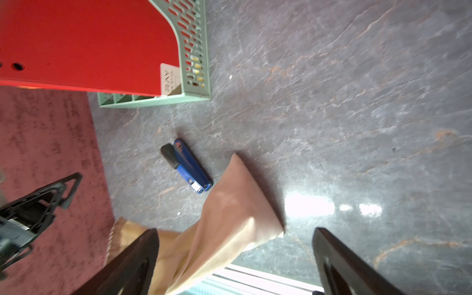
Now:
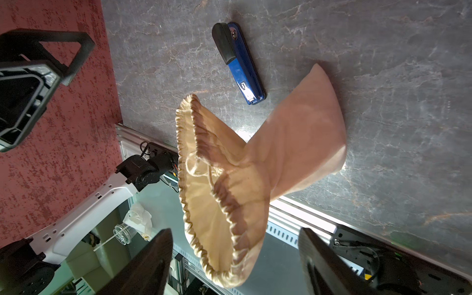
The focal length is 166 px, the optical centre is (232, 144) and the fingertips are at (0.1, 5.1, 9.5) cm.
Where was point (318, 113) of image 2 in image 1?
[228, 196]
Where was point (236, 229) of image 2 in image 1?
out of view
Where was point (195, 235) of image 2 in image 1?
out of view
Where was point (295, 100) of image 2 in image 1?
[216, 188]
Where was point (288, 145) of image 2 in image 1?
[206, 229]
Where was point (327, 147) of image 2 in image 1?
[231, 225]
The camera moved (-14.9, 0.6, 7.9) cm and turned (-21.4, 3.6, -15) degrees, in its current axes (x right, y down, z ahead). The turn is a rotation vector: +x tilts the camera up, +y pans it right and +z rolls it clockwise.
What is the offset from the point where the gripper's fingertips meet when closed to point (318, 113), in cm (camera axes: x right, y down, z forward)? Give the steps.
Match in image 1: (228, 196)
Lens distortion: small
With the camera's turn undone = (228, 196) rotated by (21.4, -3.6, 15) degrees = (213, 129)
Disparity in x = 213 - 318 = -105 px
Pixels from centre = 213 - 232 = -19 px
Depth = (focal length * move right - pixels from centre * move ahead) / disparity = (166 * (-14.9) - (-19) * 7.9) / (-105) = (-2473.4 - (-150.1)) / (-105) = -2323.3 / (-105) = 22.1 cm
Right of the camera ~ 11.4 cm
Down from the camera ~ -3.8 cm
From the fingertips = (right, down, depth) - fingertips = (11.4, -3.8, 22.1) - (0.1, 5.1, 9.5) = (11.3, -8.9, 12.6) cm
Would the fingertips close on that exact spot? no
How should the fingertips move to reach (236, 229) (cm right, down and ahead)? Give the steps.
Match in image 1: out of view, so can't triangulate
Estimated depth ~ 9.8 cm
Right of the camera ~ 0.2 cm
Down from the camera ~ 4.8 cm
From the fingertips = (right, down, depth) - fingertips = (0.2, 4.8, 9.8) - (0.1, 5.1, 9.5) = (0.1, -0.3, 0.3) cm
Would the fingertips close on that exact spot? yes
